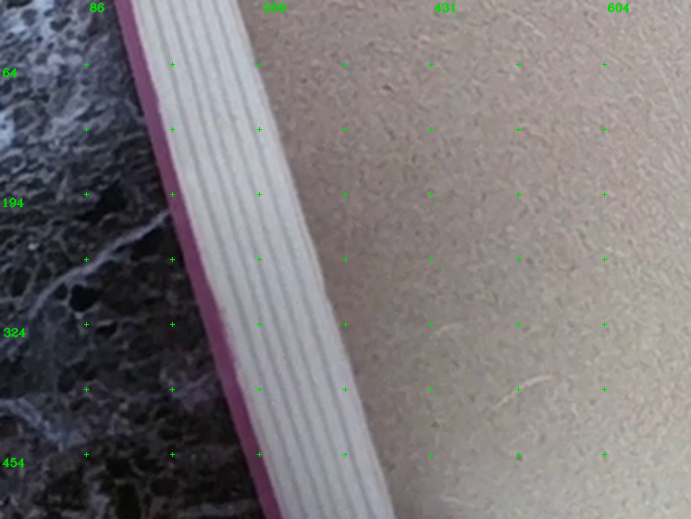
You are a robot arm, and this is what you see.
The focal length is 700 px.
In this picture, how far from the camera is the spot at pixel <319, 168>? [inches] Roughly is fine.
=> around 4 inches
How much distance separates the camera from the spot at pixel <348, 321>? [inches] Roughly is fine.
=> around 4 inches
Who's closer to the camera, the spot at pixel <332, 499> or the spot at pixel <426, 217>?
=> the spot at pixel <332, 499>
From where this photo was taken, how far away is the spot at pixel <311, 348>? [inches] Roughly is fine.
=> around 4 inches
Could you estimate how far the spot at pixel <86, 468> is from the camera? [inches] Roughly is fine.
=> around 4 inches
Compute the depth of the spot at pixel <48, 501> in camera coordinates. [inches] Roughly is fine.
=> around 4 inches
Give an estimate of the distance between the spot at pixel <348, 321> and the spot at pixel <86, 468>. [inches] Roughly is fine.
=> around 2 inches
